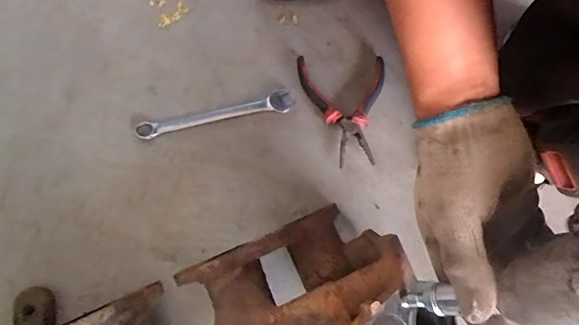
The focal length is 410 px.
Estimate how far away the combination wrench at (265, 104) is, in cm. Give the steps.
Opposite edges: (134, 130), (292, 99)
Actual size across the line of sight: about 19.1 cm
Apparent size = sqrt((292 - 134)^2 + (130 - 99)^2) = 161 px
Depth = focal length * actual size / apparent size = 410 * 19.1 / 161 = 48.6 cm
